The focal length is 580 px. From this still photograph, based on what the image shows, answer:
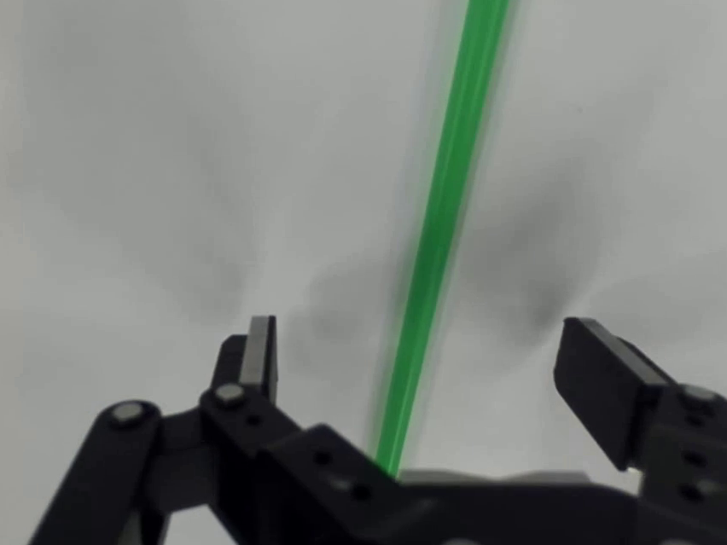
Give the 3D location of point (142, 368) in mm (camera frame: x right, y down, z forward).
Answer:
(-71, 31, 181)

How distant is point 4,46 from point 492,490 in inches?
5.71

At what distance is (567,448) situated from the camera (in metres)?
0.195

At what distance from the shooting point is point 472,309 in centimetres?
16.9

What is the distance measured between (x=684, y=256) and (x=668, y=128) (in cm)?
3.6

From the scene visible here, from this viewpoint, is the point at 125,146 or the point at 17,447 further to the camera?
the point at 17,447

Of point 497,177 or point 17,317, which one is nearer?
point 497,177

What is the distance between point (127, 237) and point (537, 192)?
0.110m

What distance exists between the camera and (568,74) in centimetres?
13.7

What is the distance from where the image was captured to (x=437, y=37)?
0.133 meters

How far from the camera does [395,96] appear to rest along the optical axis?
140 mm

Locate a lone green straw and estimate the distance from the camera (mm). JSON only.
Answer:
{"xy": [445, 194], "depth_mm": 152}

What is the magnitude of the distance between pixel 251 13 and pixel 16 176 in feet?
0.259

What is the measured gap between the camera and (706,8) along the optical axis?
131 mm

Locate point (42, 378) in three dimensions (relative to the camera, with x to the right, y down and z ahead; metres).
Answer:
(-0.107, 0.035, 0.184)

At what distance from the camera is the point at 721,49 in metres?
0.135

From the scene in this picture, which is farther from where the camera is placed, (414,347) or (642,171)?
(414,347)

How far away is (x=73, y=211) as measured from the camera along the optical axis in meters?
0.155
